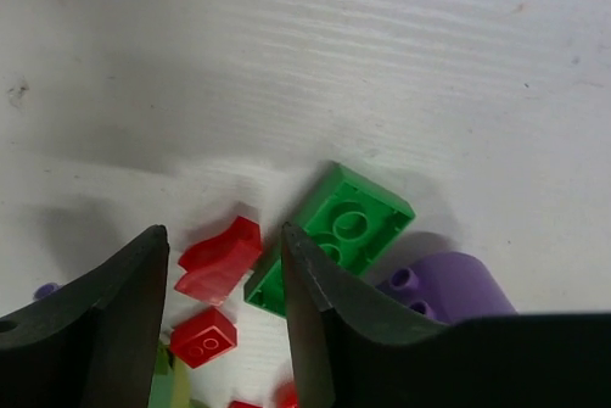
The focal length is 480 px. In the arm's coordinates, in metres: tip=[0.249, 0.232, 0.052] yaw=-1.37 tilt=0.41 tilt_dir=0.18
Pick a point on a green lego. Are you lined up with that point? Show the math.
Green lego: pixel (353, 217)
Where the gripper would land: (225, 189)
Error right in the image ≈ 0.046 m
Error up in the image ≈ -0.008 m
Image right, in the arm's axes = (cos(yaw), sin(yaw)) = (cos(-1.37), sin(-1.37)) = (0.199, -0.980)
Image up, in the arm's axes = (-sin(yaw), cos(yaw)) = (0.980, 0.199)
Move = error right × image right + error up × image up = 0.046 × (0.199, -0.980) + (-0.008) × (0.980, 0.199) = (0.001, -0.047) m
Target = tip + move = (0.249, 0.232) + (0.001, -0.047) = (0.250, 0.185) m
Length of the move = √(0.001² + (-0.047)²) = 0.047 m
Lined up (within 0.02 m)? 0.047 ≥ 0.02, so no
